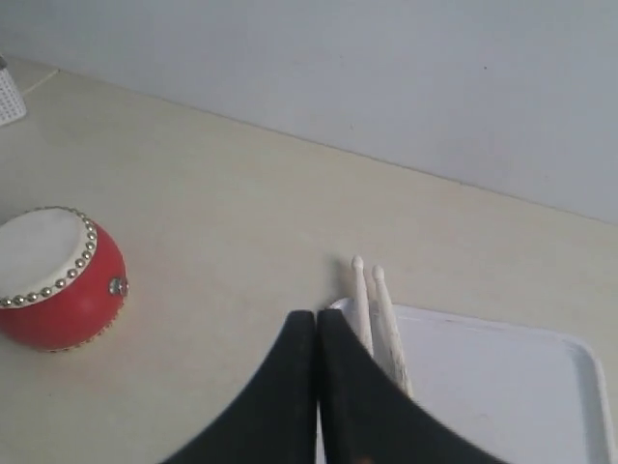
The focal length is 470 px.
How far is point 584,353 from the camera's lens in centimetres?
45.2

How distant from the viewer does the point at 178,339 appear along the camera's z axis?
51.1cm

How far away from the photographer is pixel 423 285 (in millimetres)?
528

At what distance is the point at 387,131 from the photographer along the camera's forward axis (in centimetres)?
61.6

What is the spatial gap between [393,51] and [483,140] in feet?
0.484

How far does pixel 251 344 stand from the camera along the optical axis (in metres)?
0.500

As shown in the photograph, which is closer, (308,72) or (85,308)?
(85,308)

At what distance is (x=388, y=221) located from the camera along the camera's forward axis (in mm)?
594

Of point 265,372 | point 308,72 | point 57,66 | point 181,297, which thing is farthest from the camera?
point 57,66

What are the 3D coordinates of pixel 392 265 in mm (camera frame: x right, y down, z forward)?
(99, 59, 551)

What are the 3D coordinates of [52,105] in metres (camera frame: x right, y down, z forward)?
(-0.437, -0.186, 0.825)

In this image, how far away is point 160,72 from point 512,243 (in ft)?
1.857

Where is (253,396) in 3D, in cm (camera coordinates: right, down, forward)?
(-0.9, 3.0, 7.9)

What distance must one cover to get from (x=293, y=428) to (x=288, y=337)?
31 mm

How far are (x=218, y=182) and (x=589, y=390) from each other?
49.0 centimetres

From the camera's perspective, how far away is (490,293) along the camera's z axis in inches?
20.30

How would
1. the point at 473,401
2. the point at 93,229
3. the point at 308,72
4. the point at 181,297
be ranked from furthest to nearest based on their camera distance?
the point at 308,72 → the point at 181,297 → the point at 93,229 → the point at 473,401

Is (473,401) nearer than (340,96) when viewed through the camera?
Yes

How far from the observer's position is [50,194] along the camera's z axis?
68.0 cm

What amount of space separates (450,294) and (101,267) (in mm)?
364

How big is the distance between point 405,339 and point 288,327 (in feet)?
1.325

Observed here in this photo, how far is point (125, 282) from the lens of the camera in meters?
0.515

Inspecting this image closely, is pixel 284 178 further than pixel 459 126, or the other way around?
pixel 284 178
